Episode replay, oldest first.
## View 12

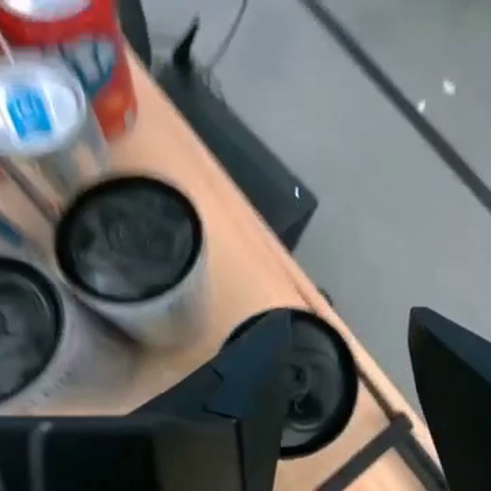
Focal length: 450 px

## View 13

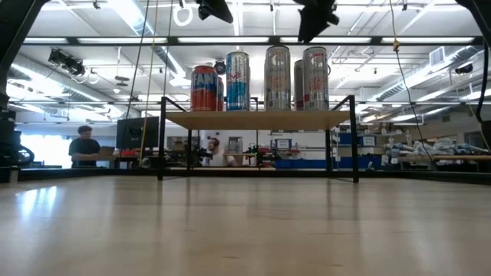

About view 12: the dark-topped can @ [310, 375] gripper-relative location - Left 1.1 cm, down 4.9 cm, forward 4.6 cm
